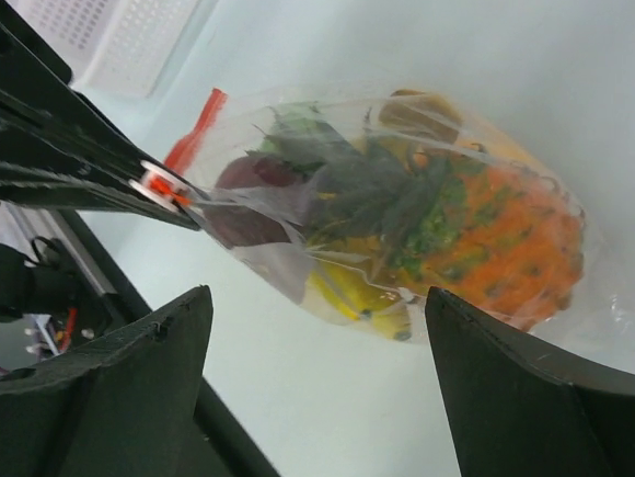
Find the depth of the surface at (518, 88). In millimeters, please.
363 millimeters
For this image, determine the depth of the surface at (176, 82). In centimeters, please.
59.3 centimeters
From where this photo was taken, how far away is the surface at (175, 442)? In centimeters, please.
11.9 centimeters
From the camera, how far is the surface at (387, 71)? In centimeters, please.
42.9 centimeters
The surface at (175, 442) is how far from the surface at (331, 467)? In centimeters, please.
30.6 centimeters
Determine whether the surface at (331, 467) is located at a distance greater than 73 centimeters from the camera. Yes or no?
no
